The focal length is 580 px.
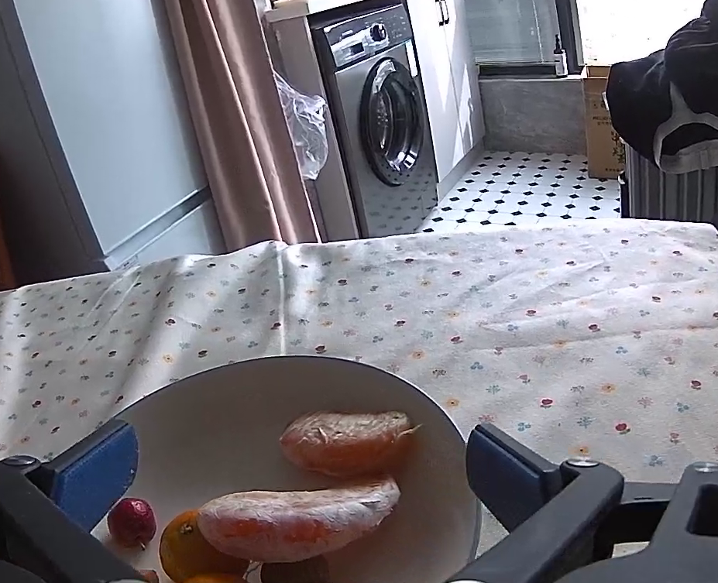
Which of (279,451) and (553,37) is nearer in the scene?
(279,451)

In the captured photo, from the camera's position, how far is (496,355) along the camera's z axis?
0.34 m

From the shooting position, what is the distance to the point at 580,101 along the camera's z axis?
2.35 metres

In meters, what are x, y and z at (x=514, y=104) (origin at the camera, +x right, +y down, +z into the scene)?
(0.753, -0.878, 2.580)

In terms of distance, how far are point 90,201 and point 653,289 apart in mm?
928

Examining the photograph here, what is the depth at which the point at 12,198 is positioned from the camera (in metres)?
1.01

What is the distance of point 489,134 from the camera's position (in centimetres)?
273.0

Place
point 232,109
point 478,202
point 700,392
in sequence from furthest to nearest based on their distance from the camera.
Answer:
point 478,202 → point 232,109 → point 700,392

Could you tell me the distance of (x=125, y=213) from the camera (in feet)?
3.42

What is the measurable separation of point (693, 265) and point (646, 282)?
0.164 feet

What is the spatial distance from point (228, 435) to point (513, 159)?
2493mm

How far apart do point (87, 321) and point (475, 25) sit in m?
2.62

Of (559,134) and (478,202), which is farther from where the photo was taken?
(559,134)

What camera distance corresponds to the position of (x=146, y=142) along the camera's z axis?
1.07 m

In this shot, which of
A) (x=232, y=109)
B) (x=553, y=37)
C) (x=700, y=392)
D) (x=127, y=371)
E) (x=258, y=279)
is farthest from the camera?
(x=553, y=37)

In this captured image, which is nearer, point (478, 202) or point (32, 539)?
point (32, 539)

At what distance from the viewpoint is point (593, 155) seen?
2.22 m

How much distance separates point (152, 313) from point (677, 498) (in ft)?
1.44

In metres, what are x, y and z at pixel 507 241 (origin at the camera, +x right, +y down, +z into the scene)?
(0.121, -0.040, 0.456)

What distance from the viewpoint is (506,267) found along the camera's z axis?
1.388 feet

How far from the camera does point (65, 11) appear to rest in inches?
33.47

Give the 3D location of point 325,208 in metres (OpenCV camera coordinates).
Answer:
(-0.098, -0.247, 1.713)

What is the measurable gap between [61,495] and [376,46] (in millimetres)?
1842
